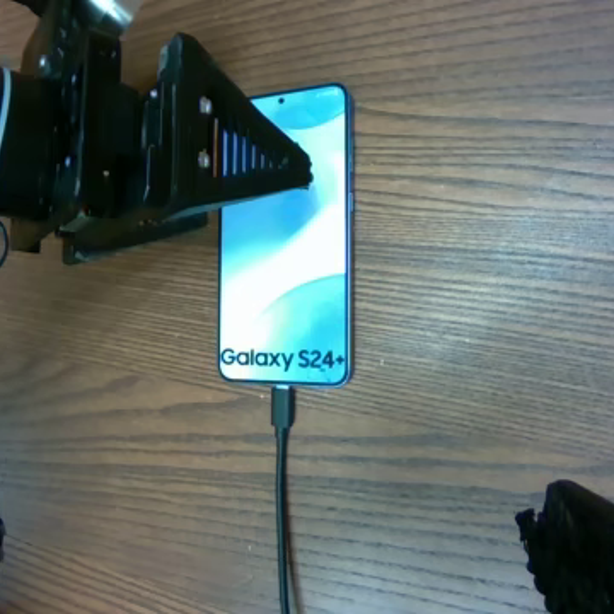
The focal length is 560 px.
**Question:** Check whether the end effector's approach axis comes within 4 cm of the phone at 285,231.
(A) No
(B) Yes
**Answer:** B

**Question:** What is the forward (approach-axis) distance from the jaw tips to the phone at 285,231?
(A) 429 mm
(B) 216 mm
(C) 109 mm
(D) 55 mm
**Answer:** B

